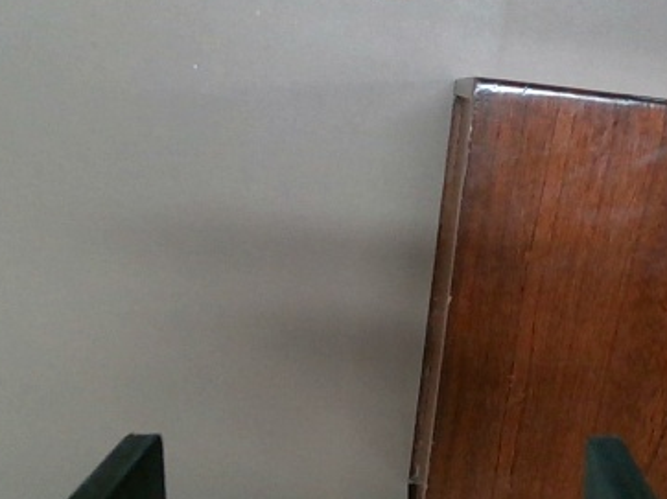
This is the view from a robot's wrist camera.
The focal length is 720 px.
What's the depth to pixel column 100, row 162?
23.0 in.
how far away is pixel column 67, row 466 from the camera in this shot
25.5 in.
In this picture, how far from the camera is pixel column 35, row 345?
24.6 in.
